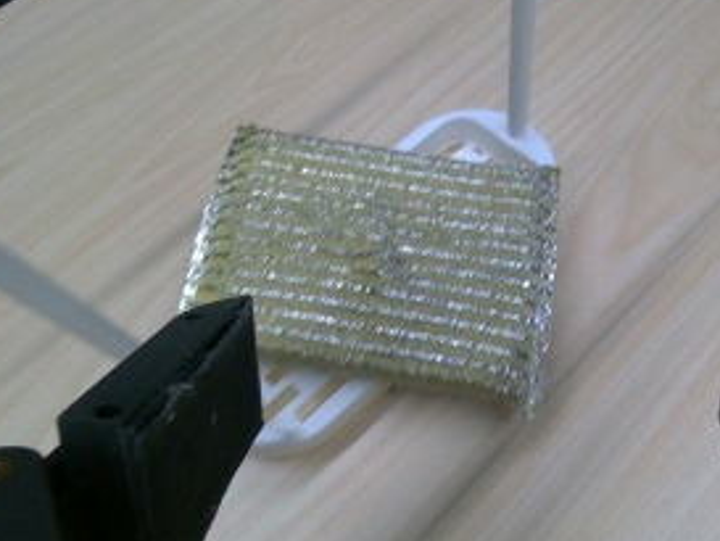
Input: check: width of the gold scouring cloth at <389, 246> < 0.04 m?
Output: no
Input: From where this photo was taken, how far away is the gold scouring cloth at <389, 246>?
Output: 0.197 m
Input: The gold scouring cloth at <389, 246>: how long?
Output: 0.126 m
